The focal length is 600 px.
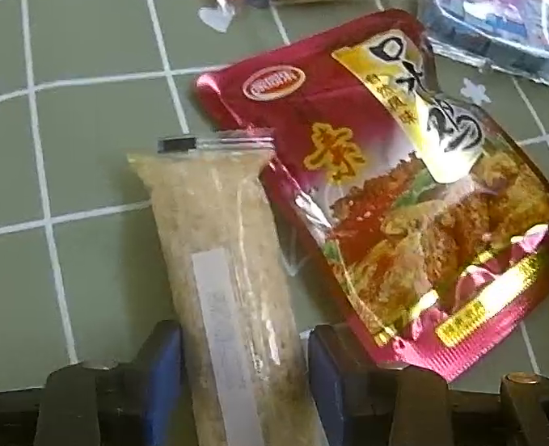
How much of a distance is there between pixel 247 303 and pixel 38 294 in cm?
6.3

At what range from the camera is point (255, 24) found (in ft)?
0.721

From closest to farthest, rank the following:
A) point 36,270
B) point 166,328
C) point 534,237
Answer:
1. point 166,328
2. point 36,270
3. point 534,237

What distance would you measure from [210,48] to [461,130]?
0.093 metres

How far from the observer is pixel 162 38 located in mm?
208

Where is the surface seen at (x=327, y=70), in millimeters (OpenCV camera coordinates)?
(18, -52, 202)

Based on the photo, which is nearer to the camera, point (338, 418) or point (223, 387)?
point (338, 418)

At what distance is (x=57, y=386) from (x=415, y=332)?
4.58 inches

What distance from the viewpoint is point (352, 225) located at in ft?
0.599

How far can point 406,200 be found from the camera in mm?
187

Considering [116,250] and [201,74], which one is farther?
[201,74]

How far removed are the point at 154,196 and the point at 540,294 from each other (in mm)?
131

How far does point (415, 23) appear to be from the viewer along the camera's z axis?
0.224 m

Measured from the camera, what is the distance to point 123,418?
89 mm

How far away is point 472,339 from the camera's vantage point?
0.179m

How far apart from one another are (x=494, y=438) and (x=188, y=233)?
0.292 ft

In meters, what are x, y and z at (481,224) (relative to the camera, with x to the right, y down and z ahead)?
(0.068, 0.001, 0.190)

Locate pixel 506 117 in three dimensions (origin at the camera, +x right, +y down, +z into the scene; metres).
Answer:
(0.095, -0.042, 0.230)

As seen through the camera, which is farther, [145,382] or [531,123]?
[531,123]

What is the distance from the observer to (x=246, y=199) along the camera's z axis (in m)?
0.154

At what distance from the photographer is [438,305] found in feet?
0.588

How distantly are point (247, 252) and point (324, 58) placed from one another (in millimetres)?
89

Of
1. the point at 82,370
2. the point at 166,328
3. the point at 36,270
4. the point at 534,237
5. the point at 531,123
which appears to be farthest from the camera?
the point at 531,123
